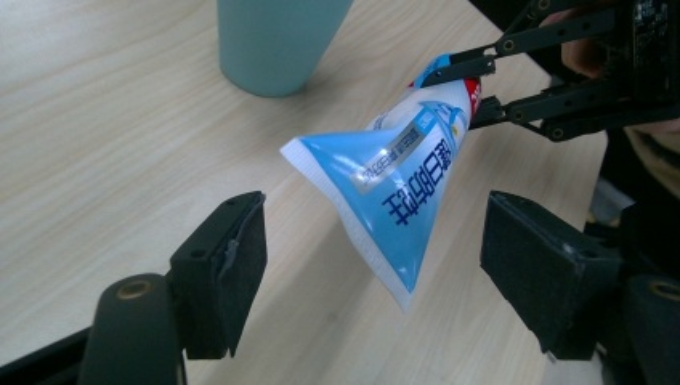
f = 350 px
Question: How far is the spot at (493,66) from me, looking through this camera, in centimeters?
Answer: 17.9 cm.

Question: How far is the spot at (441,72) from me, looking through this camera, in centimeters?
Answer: 18.7 cm.

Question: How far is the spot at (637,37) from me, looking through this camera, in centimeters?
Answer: 15.8 cm.

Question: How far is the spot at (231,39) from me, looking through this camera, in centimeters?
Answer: 21.0 cm.

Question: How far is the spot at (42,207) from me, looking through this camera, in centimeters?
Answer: 17.9 cm.

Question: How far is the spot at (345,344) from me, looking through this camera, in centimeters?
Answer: 20.9 cm.

